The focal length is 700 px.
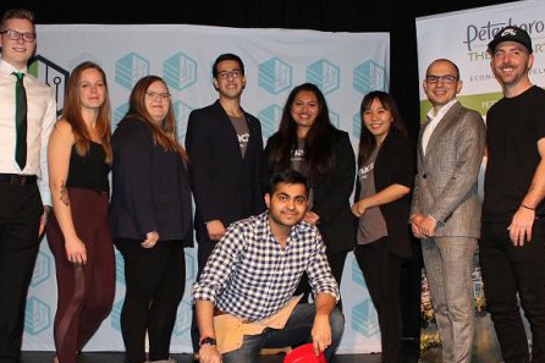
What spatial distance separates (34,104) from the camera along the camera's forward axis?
10.9 feet

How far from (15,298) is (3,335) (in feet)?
0.61

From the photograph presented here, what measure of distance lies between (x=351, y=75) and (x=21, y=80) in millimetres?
2586

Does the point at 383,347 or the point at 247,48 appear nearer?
the point at 383,347

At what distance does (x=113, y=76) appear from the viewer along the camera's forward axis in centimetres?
499

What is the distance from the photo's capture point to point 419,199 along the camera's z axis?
12.5 ft

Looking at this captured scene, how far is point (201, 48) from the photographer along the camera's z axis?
16.5ft

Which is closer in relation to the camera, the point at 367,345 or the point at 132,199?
the point at 132,199

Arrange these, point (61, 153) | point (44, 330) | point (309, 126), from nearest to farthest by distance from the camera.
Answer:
point (61, 153), point (309, 126), point (44, 330)

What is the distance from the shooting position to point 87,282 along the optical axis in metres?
3.34

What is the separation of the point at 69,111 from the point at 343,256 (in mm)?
1729

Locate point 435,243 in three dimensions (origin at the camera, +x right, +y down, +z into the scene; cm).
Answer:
(84, 32, 366)

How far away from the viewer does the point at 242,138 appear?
4130 mm

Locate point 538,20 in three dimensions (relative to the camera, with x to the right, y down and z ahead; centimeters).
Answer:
(157, -95, 423)

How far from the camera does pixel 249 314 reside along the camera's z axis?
326 cm

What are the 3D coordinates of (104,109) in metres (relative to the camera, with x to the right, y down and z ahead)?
(-0.86, -0.37, 3.57)

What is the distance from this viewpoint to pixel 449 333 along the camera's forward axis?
361cm

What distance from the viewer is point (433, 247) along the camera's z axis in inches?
145

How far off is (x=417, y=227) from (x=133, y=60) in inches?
96.5

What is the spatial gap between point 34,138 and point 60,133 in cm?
12

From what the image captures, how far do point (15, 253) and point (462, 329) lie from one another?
7.22 ft

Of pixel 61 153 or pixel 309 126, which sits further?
pixel 309 126

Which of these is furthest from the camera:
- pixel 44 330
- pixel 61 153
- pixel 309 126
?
pixel 44 330
